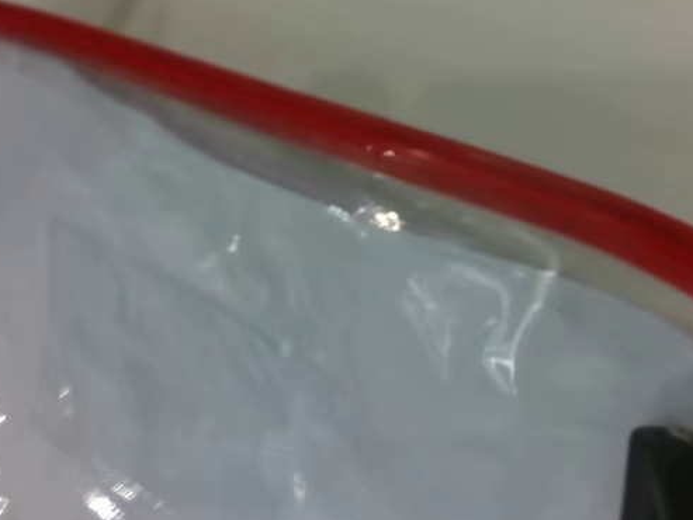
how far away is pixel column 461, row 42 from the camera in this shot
roughly 23 cm

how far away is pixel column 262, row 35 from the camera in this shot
roughly 26 cm

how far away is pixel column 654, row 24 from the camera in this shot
roughly 21 cm

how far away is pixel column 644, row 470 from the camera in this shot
roughly 11 cm

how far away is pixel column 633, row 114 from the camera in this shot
roughly 20 cm

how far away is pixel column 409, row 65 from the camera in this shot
roughly 23 cm

